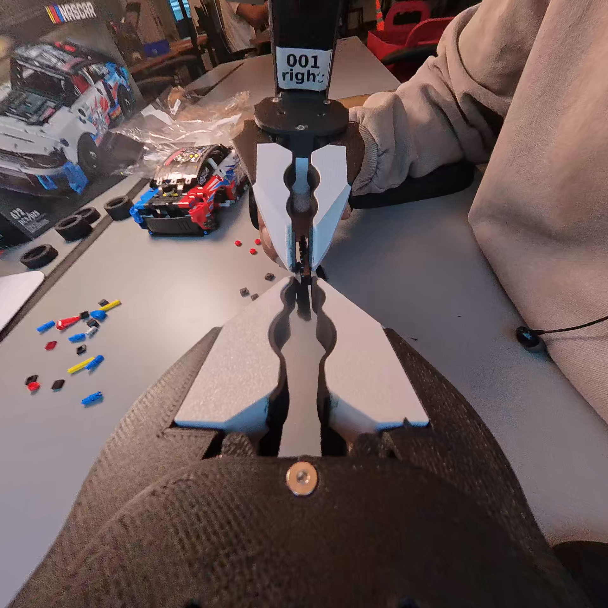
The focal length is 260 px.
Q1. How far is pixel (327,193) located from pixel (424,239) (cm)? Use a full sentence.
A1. The distance of pixel (327,193) from pixel (424,239) is about 17.4cm.

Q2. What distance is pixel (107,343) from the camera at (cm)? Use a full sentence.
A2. The estimated depth of pixel (107,343) from the camera is 25.9cm.

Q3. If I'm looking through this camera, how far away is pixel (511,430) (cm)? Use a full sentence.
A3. Seen from the camera, pixel (511,430) lies at a depth of 15.9cm.

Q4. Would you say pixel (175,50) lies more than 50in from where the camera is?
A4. yes

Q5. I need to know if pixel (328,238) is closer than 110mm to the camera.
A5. no

